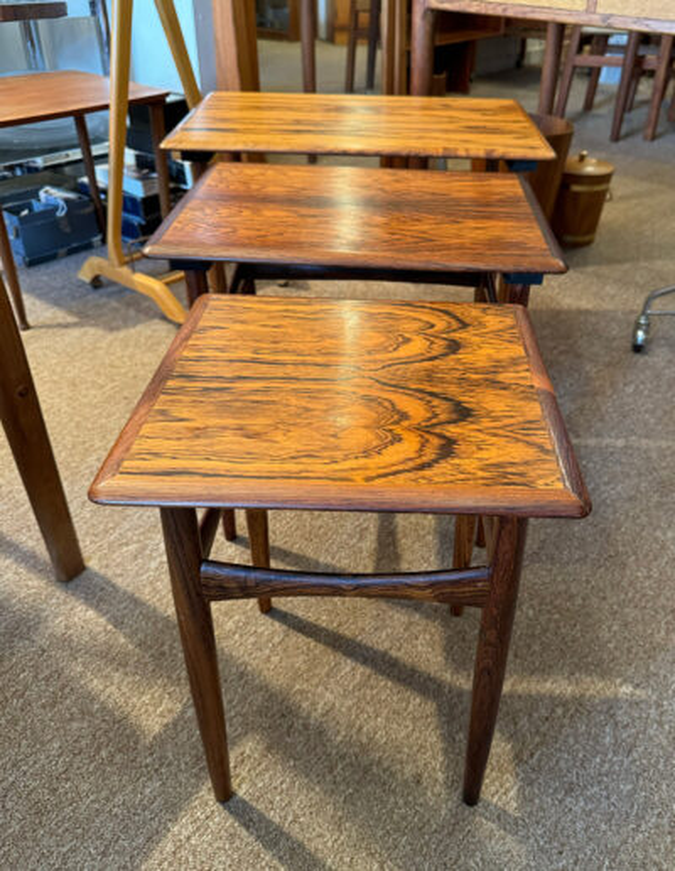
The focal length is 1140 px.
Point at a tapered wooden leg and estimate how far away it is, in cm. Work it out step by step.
Position in the image: (198, 640)
Opposite edges: (174, 508), (225, 799)
Span in the image = sqrt((225 - 174)^2 + (799 - 508)^2) = 295 px
Physical span: about 31.2 cm
Distance = focal length * physical span / span in the image = 1140 * 31.2 / 295 = 120.6 cm
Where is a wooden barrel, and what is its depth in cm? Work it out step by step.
Position in the image: (581, 200)
Opposite edges: (569, 247), (591, 157)
Span in the image = sqrt((591 - 569)^2 + (247 - 157)^2) = 93 px
Physical span: about 23.2 cm
Distance = focal length * physical span / span in the image = 1140 * 23.2 / 93 = 284.4 cm
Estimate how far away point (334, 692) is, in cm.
150.8
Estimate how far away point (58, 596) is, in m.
1.669
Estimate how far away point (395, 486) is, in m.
1.051
